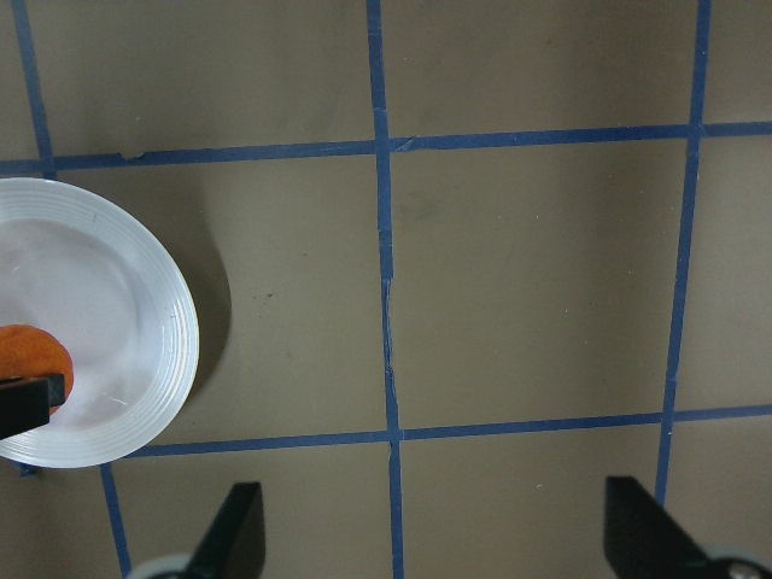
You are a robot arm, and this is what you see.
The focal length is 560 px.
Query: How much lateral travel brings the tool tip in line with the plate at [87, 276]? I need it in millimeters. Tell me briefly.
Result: 239 mm left to line up with the plate at [87, 276].
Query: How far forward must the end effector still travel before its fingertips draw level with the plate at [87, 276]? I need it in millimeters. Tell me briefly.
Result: Around 267 mm forward.
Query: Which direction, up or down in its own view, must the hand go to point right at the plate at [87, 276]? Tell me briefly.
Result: In the picture, up.
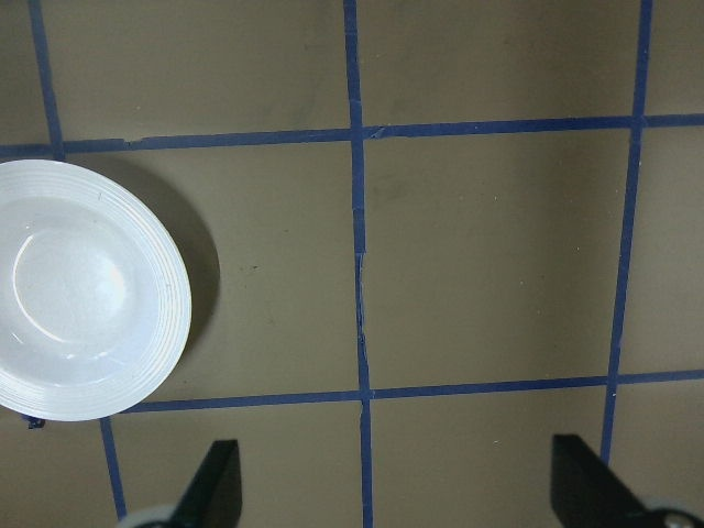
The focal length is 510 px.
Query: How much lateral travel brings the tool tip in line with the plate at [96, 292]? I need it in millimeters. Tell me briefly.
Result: 235 mm left to line up with the plate at [96, 292].
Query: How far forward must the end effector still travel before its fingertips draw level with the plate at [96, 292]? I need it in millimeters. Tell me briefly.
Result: Around 281 mm forward.
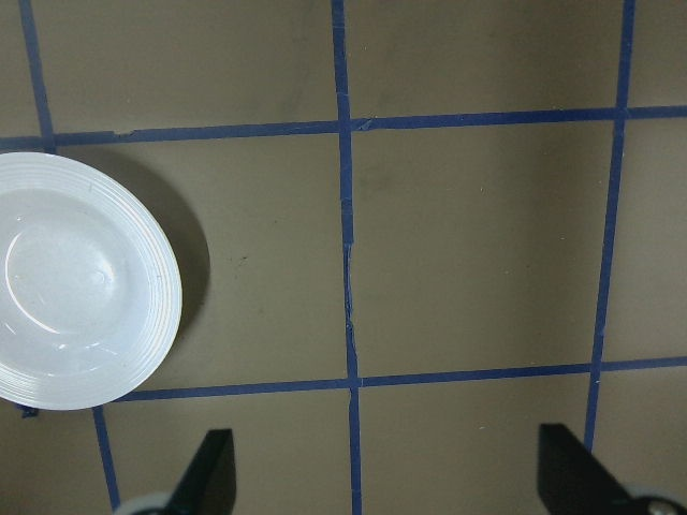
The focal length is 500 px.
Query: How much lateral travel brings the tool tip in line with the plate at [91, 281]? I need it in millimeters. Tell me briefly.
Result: 234 mm left to line up with the plate at [91, 281].
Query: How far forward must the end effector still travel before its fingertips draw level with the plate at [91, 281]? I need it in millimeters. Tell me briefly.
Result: Around 276 mm forward.
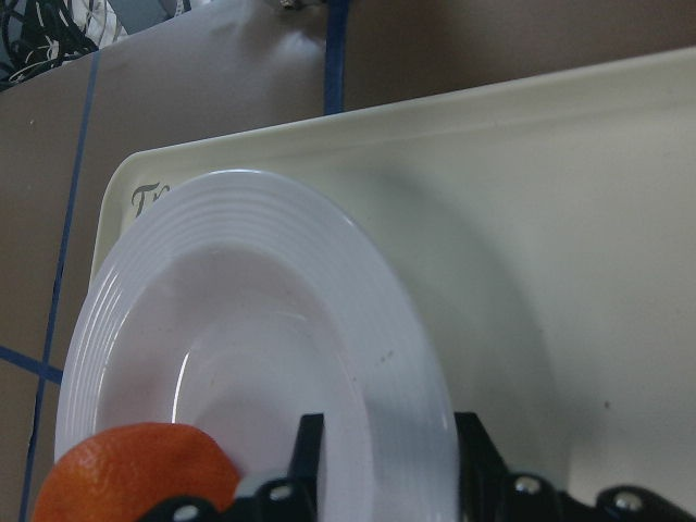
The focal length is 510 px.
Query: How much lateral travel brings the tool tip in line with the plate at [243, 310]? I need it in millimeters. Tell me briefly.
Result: 59 mm left to line up with the plate at [243, 310].
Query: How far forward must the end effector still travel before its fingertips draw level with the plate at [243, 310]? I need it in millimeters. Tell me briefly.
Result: Around 66 mm forward.
